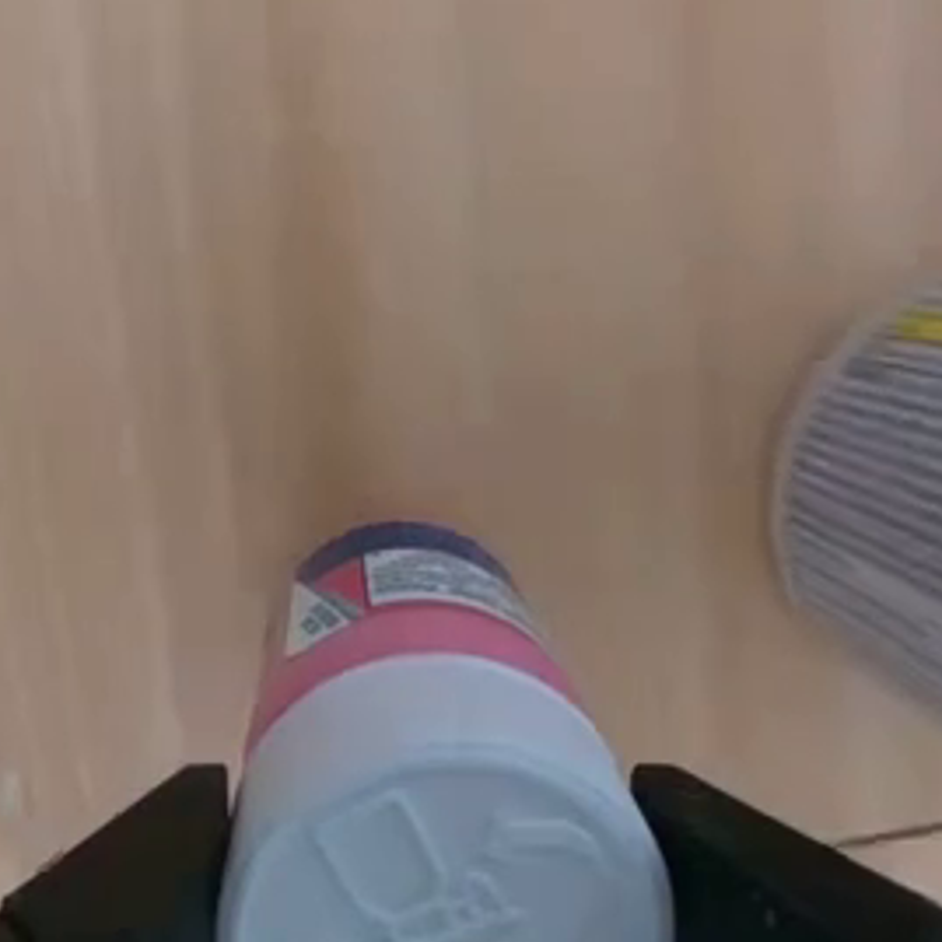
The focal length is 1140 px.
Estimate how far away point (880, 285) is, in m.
0.171
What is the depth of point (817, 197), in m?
0.166
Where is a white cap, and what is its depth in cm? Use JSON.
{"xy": [449, 884], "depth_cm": 9.0}
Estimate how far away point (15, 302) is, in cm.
16.2
